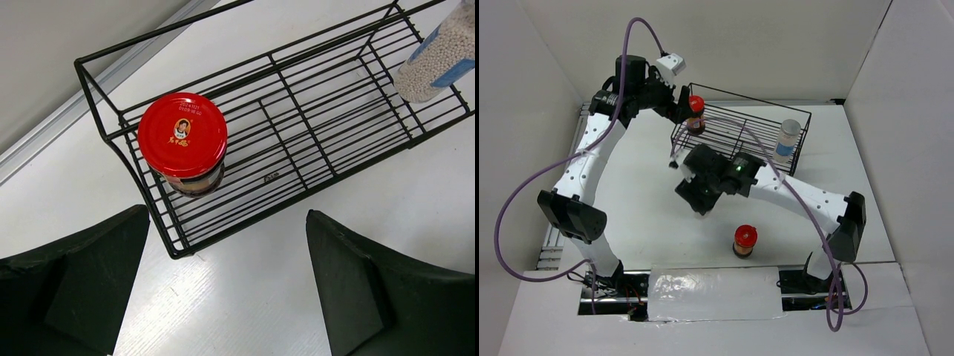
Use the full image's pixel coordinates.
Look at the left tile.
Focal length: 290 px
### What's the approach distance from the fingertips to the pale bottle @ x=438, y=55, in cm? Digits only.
21.8

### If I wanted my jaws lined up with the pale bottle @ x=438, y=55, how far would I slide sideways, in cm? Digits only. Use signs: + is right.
21.8

